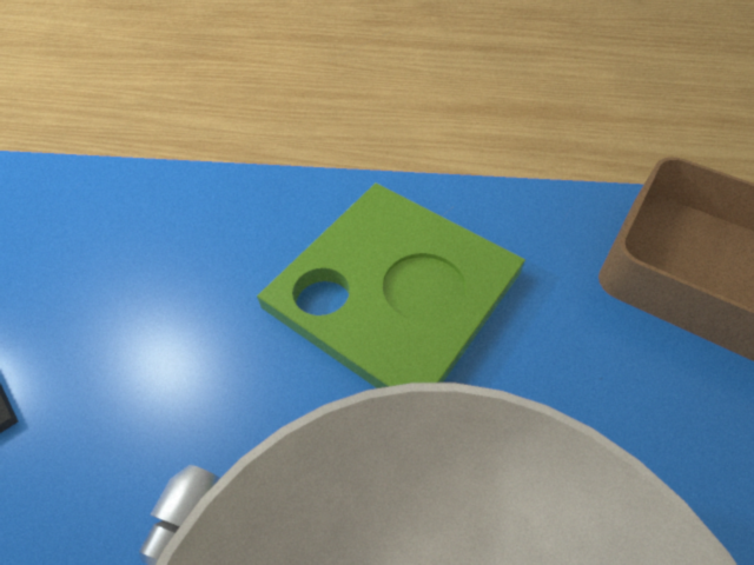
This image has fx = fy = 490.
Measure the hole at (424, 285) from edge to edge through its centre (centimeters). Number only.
4.1

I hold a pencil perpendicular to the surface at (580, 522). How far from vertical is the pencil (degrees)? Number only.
48

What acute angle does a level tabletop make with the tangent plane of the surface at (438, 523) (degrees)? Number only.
31

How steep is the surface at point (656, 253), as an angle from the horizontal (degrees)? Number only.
0

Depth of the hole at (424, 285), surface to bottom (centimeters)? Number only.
0.3

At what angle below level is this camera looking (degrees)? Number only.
55

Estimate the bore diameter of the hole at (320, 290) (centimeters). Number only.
2.8

